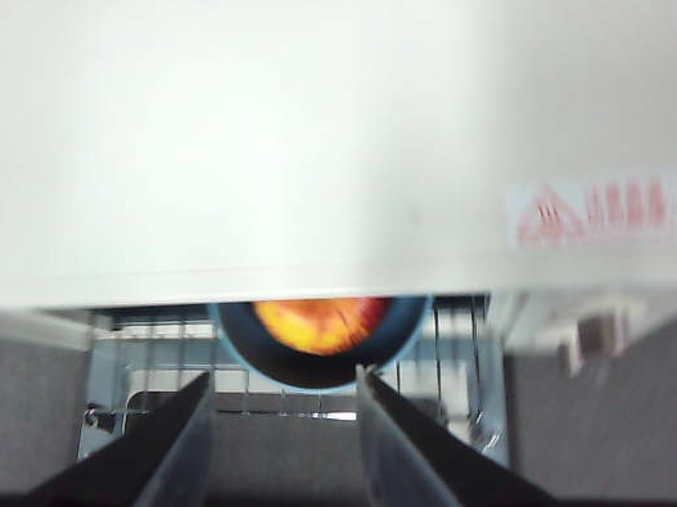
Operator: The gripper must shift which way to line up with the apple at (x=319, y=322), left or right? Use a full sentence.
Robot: In this image, the apple at (x=319, y=322) sits on the gripper's right.
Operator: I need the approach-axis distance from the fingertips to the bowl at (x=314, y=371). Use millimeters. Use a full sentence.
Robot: Moving straight along its axis, the tool tip reaches the level of the bowl at (x=314, y=371) after 147 mm.
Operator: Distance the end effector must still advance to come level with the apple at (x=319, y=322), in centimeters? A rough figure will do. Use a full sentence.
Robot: Depth-wise, along the approach, the apple at (x=319, y=322) lies in front of the fingers by 14 cm.
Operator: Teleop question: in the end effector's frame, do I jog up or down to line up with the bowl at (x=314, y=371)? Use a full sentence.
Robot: For pointing at the bowl at (x=314, y=371), the required vertical shift in gripper coordinates is down.
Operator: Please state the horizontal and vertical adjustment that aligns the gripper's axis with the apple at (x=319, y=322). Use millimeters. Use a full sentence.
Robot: Aligning the claw with the apple at (x=319, y=322) in the gripper's frame takes 15 mm right and 54 mm down.
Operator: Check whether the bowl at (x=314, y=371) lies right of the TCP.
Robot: yep
